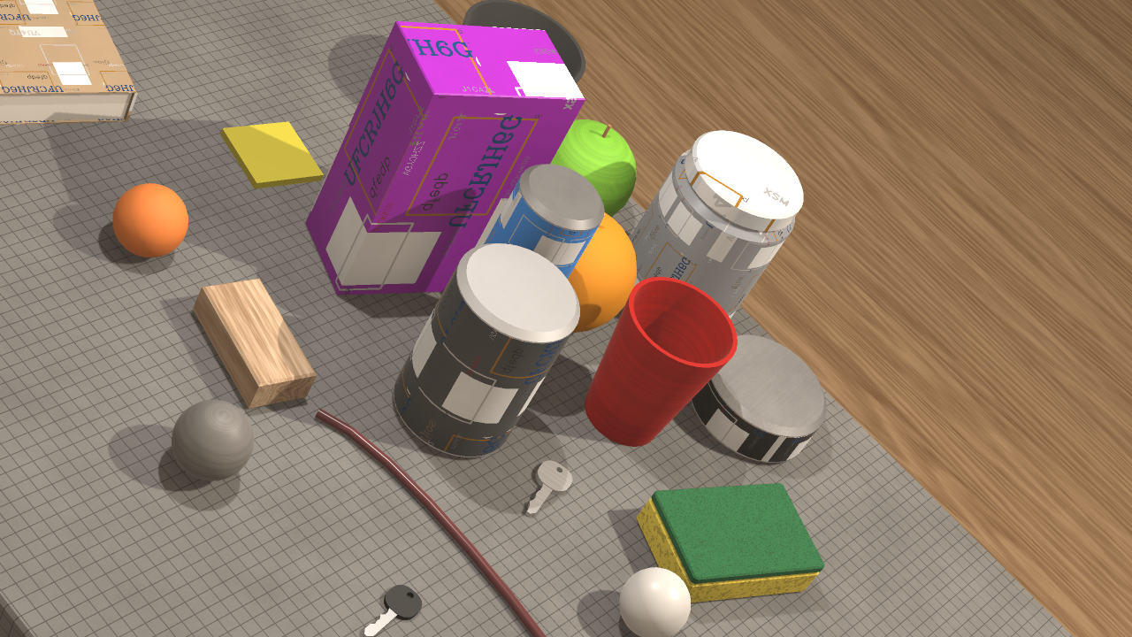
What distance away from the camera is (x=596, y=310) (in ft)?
3.717

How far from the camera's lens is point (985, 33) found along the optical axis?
3.630 meters

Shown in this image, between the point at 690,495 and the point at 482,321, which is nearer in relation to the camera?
the point at 482,321

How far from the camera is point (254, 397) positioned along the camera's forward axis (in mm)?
1013

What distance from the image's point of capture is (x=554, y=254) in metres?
1.046

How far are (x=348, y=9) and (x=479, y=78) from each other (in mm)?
316

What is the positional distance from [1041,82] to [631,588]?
9.163 ft

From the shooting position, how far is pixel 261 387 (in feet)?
3.308

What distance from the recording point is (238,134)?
3.826 feet

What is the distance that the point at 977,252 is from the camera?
3068 mm

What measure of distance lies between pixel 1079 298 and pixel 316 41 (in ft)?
6.919

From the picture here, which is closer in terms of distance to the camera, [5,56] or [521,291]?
[521,291]

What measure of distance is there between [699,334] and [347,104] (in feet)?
0.990

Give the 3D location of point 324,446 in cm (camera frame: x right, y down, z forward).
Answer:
(-13.5, 7.1, 102.5)

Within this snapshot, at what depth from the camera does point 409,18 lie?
1340 millimetres

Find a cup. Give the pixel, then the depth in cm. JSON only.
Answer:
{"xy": [647, 372], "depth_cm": 107.5}

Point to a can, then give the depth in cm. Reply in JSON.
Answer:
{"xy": [485, 349], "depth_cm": 99.8}

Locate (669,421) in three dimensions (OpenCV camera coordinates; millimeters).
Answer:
(64, 63, 1122)
